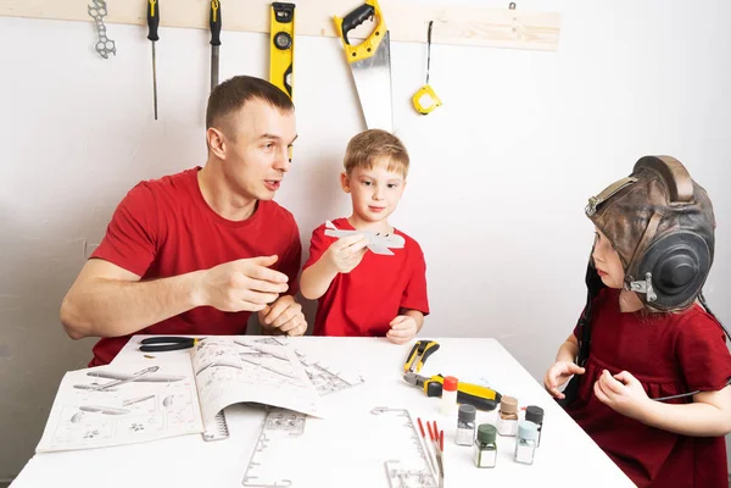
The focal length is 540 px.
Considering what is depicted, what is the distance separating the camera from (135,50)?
174cm

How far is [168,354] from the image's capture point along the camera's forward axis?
123 centimetres

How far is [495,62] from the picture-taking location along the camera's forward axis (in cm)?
189

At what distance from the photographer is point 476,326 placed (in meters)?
2.08

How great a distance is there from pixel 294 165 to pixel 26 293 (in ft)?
3.32

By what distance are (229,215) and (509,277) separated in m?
1.07

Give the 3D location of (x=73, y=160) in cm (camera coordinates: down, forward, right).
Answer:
(-28, 178, -96)

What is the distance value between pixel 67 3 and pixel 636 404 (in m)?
1.92

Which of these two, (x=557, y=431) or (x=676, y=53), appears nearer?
(x=557, y=431)

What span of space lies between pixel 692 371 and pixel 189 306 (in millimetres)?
1160

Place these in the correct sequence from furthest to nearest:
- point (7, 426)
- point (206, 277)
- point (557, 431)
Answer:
point (7, 426) → point (206, 277) → point (557, 431)

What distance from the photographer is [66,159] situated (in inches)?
70.0

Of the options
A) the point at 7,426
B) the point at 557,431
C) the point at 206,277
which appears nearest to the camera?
the point at 557,431

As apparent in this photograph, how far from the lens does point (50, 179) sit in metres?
1.78

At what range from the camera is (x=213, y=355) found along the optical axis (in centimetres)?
114

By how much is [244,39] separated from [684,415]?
1.62 m

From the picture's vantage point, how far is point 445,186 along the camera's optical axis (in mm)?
1953

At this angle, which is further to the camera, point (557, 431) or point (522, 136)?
point (522, 136)

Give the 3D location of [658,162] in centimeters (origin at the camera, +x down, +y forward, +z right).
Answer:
(-18, 121, 66)

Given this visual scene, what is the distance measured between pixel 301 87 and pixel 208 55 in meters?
0.31

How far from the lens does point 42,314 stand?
1.86 m

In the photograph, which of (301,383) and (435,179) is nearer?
(301,383)

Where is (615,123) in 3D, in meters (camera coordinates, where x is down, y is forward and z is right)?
(-0.44, 1.99, 0.92)
